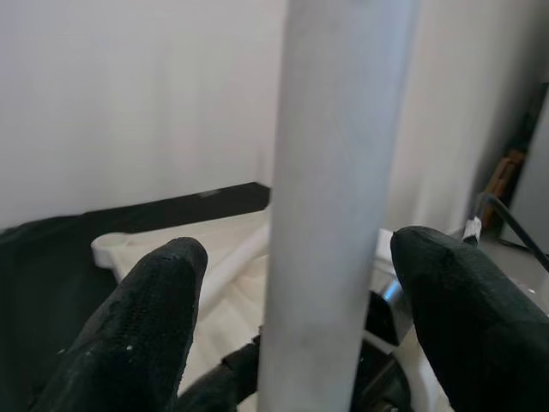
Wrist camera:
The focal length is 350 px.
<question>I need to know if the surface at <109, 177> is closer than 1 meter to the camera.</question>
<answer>Yes.</answer>
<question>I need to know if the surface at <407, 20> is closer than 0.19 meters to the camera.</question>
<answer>Yes.</answer>
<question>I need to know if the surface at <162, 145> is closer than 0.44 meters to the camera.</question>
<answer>No.</answer>
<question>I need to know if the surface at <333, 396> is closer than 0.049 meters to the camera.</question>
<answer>No.</answer>
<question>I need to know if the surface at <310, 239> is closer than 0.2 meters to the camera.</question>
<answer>Yes.</answer>
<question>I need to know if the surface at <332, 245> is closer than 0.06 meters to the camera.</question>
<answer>No.</answer>
